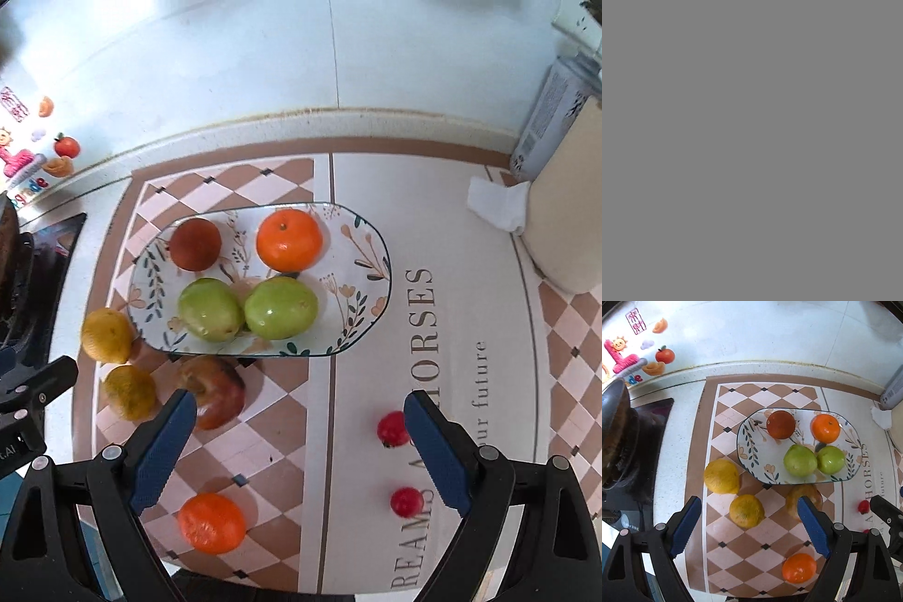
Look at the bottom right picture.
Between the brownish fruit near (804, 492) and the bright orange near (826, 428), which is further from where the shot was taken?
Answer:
bright orange
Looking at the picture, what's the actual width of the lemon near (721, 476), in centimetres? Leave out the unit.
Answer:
6.0
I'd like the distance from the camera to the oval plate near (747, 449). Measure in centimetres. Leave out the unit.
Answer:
27.6
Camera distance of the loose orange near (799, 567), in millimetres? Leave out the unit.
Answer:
180
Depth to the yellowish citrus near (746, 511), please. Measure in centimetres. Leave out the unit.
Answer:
20.6
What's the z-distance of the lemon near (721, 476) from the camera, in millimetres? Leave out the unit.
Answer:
220
